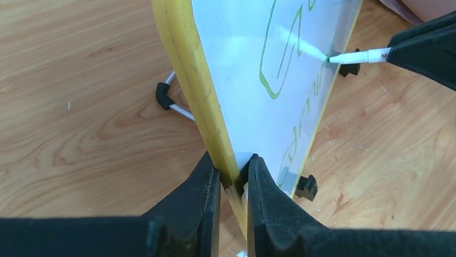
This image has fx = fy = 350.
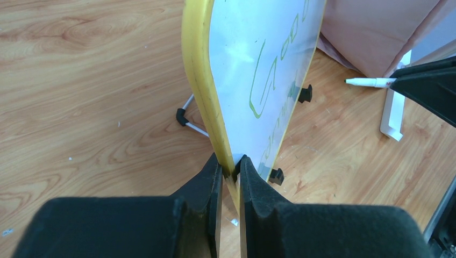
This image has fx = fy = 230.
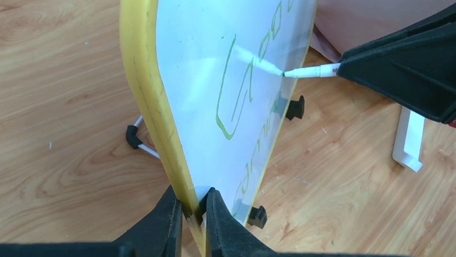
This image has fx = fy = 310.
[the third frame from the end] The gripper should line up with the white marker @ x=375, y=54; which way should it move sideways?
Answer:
right
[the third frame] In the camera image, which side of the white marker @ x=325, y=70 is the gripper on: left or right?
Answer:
left
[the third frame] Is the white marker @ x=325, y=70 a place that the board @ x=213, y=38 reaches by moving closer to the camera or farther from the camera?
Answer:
farther
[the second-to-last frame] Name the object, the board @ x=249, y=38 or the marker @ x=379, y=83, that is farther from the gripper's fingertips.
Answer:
marker
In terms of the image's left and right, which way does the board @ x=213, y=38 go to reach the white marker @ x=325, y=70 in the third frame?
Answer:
right
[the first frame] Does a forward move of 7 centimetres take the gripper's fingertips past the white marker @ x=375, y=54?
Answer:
No
